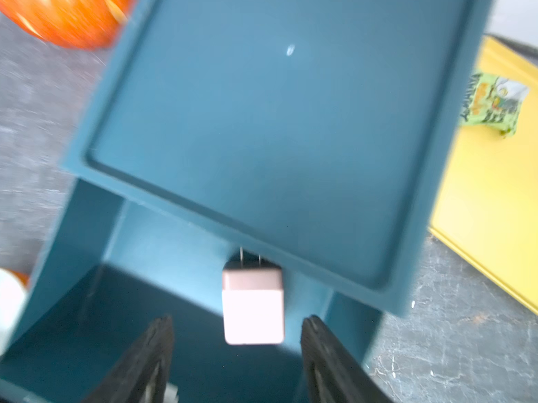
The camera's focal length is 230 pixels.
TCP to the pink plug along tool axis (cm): 3.9
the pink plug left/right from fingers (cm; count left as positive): -1.0
